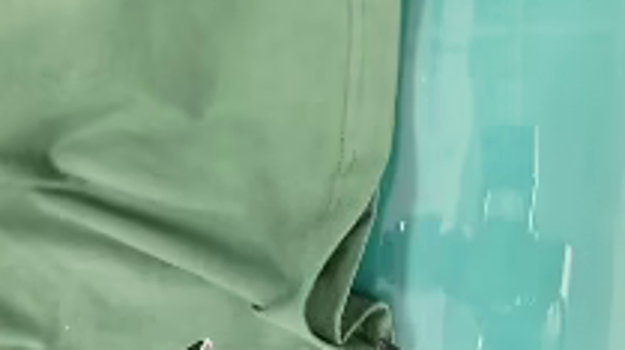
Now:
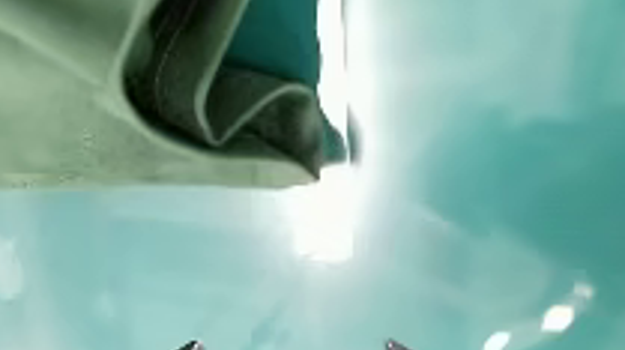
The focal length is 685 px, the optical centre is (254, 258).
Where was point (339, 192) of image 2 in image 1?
out of view
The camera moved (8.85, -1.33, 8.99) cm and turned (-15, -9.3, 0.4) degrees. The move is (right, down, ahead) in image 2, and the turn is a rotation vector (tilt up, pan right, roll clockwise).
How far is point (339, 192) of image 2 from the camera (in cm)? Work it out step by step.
In image 1: out of view, so can't triangulate
Estimated depth ≈ 23.2 cm
